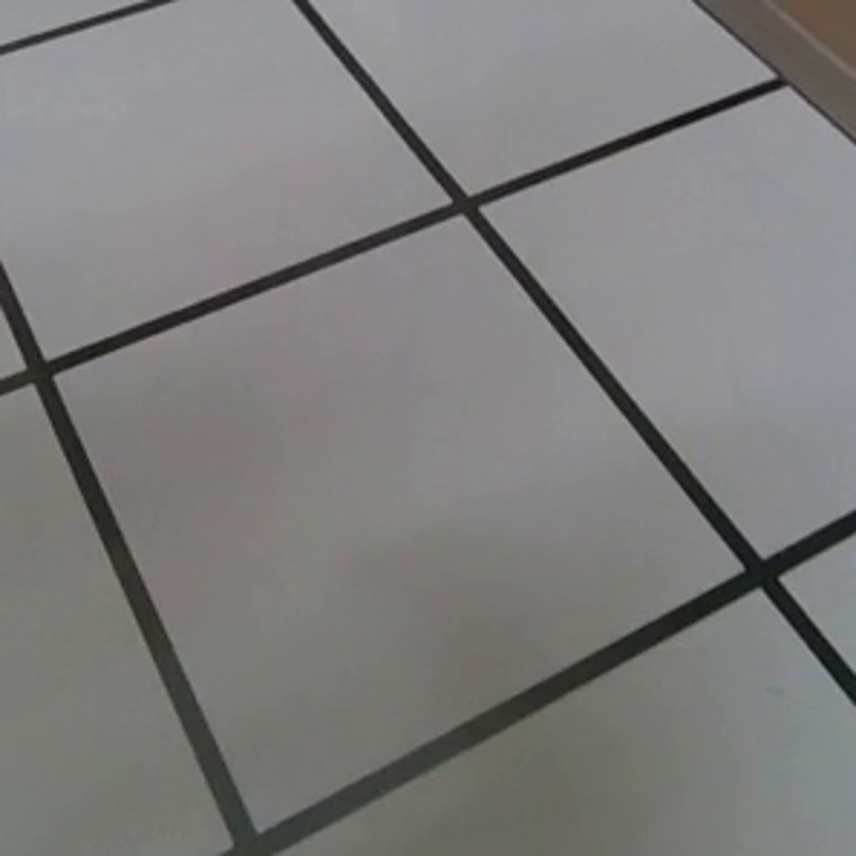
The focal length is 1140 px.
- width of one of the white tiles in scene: 9.4 cm
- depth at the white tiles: 21.9 cm
